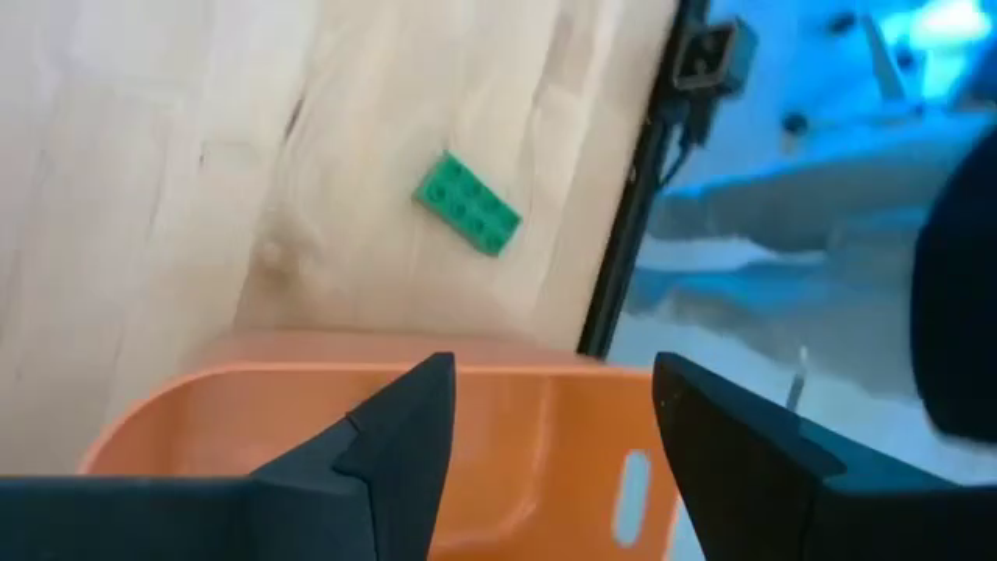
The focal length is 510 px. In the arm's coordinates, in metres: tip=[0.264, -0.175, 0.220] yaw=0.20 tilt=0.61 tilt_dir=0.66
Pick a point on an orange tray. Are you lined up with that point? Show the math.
Orange tray: at (555, 412)
Going straight down, the gripper lands at: (313, 286)
Offset right in the picture ~ 0.170 m
Offset up in the picture ~ -0.105 m
Picture right, in the arm's axes = (cos(yaw), sin(yaw)) = (cos(0.20), sin(0.20)) = (0.980, 0.199)
Picture up, in the arm's axes = (-sin(yaw), cos(yaw)) = (-0.199, 0.980)
Move = offset right * picture right + offset up * picture up = 0.170 * (0.980, 0.199) + (-0.105) * (-0.199, 0.980) = (0.187, -0.069) m
New position = tip + move = (0.264, -0.175) + (0.187, -0.069) = (0.451, -0.244) m
Distance to move = sqrt(0.187**2 + (-0.069)**2) = 0.199 m
Lined up (within 0.02 m)? 0.199 >= 0.02, so no
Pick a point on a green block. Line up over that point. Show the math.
Green block: at (455, 195)
Going straight down, the gripper lands at: (313, 286)
Offset right in the picture ~ 0.095 m
Offset up in the picture ~ 0.059 m
Picture right, in the arm's axes = (cos(yaw), sin(yaw)) = (cos(0.20), sin(0.20)) = (0.980, 0.199)
Picture up, in the arm's axes = (-sin(yaw), cos(yaw)) = (-0.199, 0.980)
Move = offset right * picture right + offset up * picture up = 0.095 * (0.980, 0.199) + 0.059 * (-0.199, 0.980) = (0.081, 0.077) m
New position = tip + move = (0.264, -0.175) + (0.081, 0.077) = (0.345, -0.098) m
Distance to move = sqrt(0.081**2 + 0.077**2) = 0.112 m
Lined up before the move (within 0.02 m)? 0.112 >= 0.02, so no
